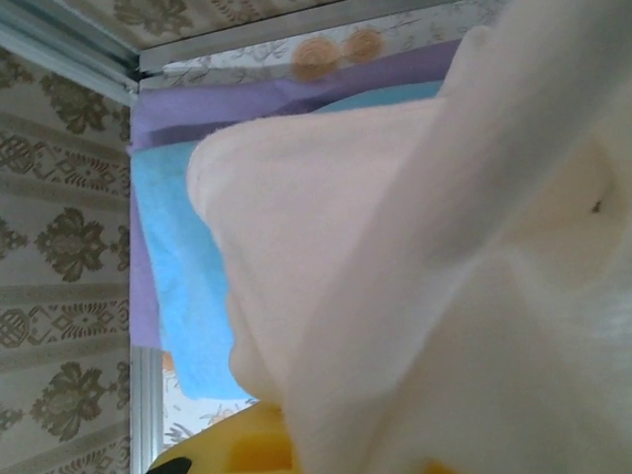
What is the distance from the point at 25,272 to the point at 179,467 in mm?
371

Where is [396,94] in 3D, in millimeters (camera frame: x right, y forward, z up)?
(51, 274, 91)

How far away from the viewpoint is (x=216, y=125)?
1.149ft

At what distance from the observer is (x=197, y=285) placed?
0.320 meters

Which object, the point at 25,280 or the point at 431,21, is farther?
the point at 25,280

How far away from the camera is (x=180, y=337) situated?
12.91 inches

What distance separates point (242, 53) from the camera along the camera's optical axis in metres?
0.380

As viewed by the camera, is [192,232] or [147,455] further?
[147,455]

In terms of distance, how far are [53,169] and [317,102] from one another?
0.817ft

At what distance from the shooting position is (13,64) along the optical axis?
0.362 meters

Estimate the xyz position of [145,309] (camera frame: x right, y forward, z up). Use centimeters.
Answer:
(-14.2, 35.9, -6.1)

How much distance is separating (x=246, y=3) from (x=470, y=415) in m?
0.387

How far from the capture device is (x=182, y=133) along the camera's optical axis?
13.98 inches

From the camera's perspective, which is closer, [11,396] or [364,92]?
[364,92]

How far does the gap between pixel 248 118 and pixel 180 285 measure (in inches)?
5.45

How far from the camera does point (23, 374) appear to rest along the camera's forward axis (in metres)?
0.351

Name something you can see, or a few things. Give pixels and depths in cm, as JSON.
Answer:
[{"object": "purple cloth", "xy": [248, 96], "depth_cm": 35.1}, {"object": "blue shirt", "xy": [176, 273], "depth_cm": 32.7}]

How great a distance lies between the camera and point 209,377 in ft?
1.058
